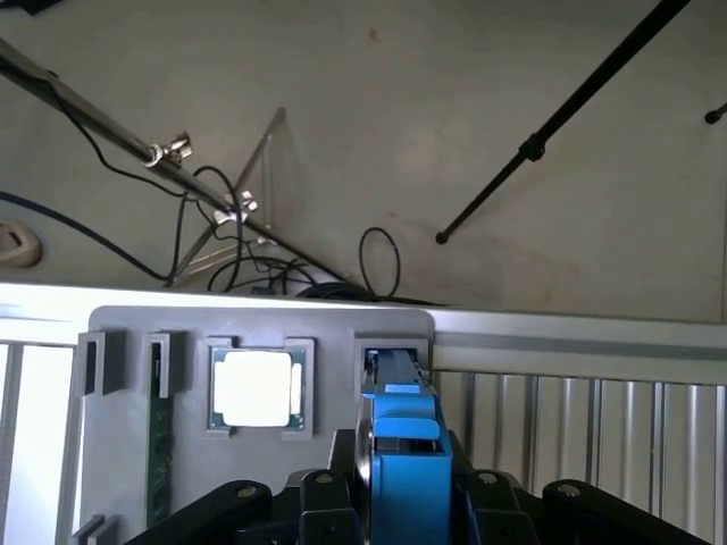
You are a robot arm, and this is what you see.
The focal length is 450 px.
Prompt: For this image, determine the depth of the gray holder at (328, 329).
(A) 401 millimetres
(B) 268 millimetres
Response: B

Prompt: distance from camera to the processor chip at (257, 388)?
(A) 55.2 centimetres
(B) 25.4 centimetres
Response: B

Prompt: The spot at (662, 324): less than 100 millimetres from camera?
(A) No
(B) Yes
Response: A

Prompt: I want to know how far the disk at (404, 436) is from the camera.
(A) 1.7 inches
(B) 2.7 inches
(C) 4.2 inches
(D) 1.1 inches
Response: C

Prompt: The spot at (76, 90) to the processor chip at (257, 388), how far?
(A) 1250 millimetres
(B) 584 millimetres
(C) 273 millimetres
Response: A

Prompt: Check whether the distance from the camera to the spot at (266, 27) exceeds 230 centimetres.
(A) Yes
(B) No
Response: B

